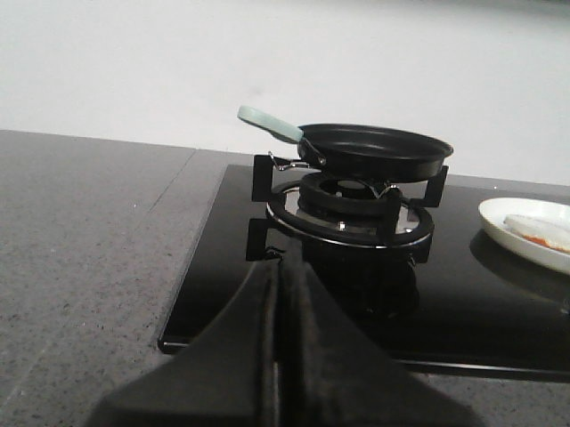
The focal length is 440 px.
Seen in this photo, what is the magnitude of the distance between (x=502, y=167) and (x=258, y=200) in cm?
48.8

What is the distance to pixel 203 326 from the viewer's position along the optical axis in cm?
27.0

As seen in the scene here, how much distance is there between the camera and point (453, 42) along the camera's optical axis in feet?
2.237

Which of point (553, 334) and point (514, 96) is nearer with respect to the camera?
point (553, 334)

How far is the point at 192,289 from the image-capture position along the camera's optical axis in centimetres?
31.0

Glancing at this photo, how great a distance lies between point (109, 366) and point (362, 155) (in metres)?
0.253

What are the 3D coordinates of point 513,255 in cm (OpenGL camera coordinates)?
(22.0, -5.8, -42.8)

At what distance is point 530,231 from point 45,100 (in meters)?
0.686

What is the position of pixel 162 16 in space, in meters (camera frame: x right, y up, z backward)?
(-0.181, 0.264, -0.653)

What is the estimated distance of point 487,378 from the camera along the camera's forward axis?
0.847 feet

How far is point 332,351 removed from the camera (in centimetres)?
7.2

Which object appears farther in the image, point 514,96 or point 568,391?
point 514,96

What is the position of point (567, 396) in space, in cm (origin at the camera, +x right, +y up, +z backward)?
(16.0, -11.4, -25.0)

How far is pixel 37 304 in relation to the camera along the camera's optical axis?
0.280 metres

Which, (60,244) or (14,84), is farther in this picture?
(14,84)

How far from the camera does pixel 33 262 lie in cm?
32.7

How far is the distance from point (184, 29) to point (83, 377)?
554mm

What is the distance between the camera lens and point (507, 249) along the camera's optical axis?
0.441 meters

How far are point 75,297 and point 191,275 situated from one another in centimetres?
7.8

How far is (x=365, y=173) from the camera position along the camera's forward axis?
1.291 ft

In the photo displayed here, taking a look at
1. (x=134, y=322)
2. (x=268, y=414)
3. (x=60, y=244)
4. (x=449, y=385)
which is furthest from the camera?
(x=60, y=244)

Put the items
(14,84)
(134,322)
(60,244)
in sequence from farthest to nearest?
(14,84), (60,244), (134,322)

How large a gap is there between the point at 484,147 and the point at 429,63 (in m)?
0.169
